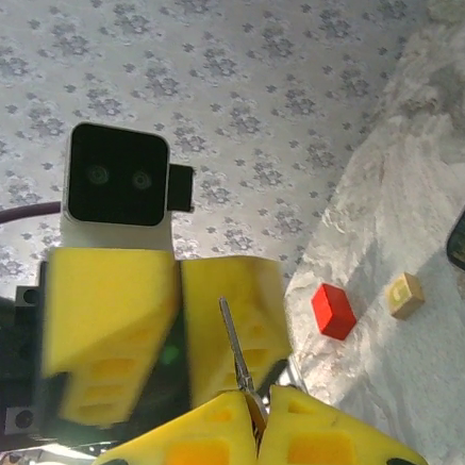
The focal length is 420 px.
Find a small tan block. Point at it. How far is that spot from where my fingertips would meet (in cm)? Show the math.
Where the fingertips would meet: pixel (257, 413), depth ≈ 9.3 cm
Small tan block: pixel (403, 293), depth ≈ 35.8 cm
Ahead = object depth − fingertip depth = 35.8 − 9.3 = 26.5 cm
Right of the fingertips ≈ 12.9 cm
Down from the fingertips ≈ -0.3 cm
Total distance = √(ahead² + right² + down²) = √(26.5² + 12.9² + (-0.3)²) = 29.5 cm
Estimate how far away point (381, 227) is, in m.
0.46
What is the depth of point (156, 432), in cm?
7.2
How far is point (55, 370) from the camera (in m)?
0.10
